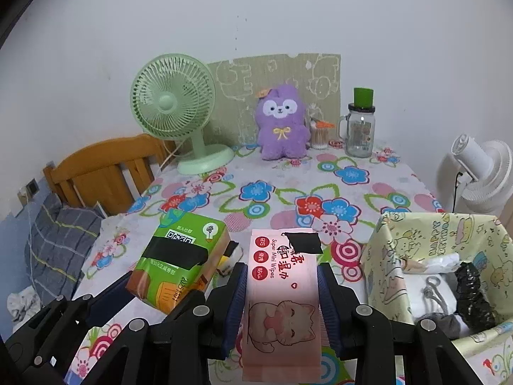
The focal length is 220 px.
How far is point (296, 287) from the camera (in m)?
0.112
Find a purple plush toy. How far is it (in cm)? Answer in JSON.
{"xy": [281, 122], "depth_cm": 52.9}
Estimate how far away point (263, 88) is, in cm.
57.6
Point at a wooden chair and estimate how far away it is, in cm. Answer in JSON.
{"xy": [103, 173], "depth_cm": 70.0}
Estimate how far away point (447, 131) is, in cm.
60.5
